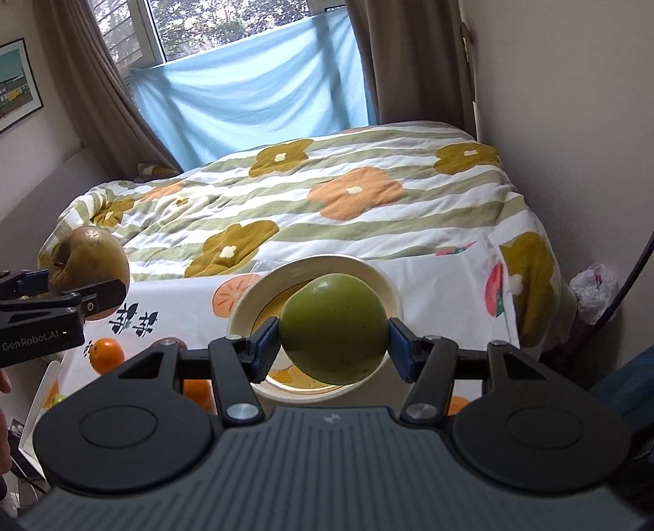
nearest to cam (the cloth at <442, 294>|the flowered quilt at <327, 191>) - The cloth.
lens-to-cream plate at <392, 294> distance - 32.7 centimetres.
camera-nearest of the green fruit at <333, 329> and pixel <241, 283> - The green fruit at <333, 329>.
camera proximity pixel <305, 391> vs pixel <267, 153> - Pixel <305, 391>.
